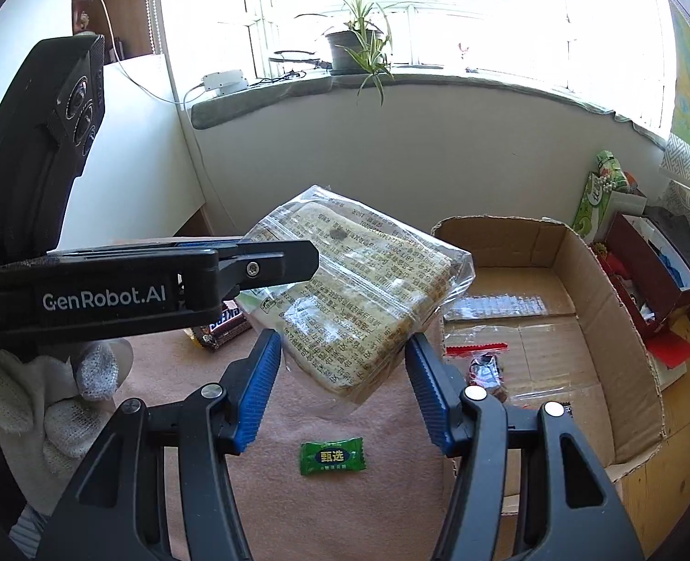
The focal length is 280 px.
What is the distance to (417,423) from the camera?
18.9 cm

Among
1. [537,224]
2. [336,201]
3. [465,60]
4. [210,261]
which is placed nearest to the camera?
[210,261]

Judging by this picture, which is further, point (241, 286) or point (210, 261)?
point (241, 286)

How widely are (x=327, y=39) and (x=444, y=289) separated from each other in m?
0.698

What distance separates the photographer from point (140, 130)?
493 millimetres

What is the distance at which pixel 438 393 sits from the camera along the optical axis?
0.078 metres

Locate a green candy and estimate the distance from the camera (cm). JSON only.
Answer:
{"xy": [333, 456], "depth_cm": 17.0}

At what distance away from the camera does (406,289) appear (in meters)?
0.114

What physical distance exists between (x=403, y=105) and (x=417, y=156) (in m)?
0.132

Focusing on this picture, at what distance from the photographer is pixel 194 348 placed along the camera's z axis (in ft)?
0.848

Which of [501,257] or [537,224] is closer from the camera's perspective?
[537,224]

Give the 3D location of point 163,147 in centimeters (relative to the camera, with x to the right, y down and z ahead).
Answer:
(-49.2, -35.2, 59.2)

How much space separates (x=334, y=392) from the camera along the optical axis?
104 millimetres

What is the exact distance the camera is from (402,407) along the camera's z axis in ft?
0.655

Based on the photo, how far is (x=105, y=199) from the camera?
43.5 cm

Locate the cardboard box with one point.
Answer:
(615, 314)

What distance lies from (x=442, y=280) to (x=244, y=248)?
0.081 metres

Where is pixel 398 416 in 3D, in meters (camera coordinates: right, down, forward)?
(0.040, 0.103, 0.195)

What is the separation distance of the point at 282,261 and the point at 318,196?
66 mm
